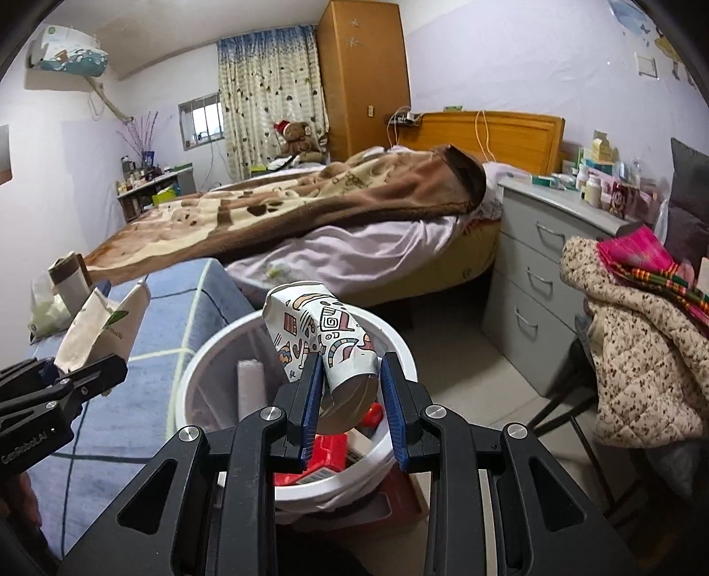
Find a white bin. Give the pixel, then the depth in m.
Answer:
(390,341), 0.273 m

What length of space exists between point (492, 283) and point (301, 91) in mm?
2525

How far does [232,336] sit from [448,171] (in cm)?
76.9

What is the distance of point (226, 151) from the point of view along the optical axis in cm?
230.7

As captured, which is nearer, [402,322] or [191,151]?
[402,322]

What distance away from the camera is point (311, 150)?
239.5 cm

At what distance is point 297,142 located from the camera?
233.5cm

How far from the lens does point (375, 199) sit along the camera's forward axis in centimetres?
78.9

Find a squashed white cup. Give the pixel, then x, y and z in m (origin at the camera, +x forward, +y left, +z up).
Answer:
[324, 341], at (0.121, 0.011, -0.022)

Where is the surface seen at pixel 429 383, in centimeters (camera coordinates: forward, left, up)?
(80.0, -25.7, -28.2)

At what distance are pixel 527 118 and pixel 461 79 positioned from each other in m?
0.66

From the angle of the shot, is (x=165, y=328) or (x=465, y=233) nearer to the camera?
(x=165, y=328)

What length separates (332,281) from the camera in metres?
0.65

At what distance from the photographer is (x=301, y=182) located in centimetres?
114.7

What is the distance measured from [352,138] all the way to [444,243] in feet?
5.18

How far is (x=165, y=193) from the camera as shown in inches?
76.12

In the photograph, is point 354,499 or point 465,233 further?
point 465,233

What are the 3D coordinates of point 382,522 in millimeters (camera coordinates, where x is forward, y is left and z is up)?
(301, -53, -345)

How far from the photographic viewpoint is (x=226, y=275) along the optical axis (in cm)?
54.3
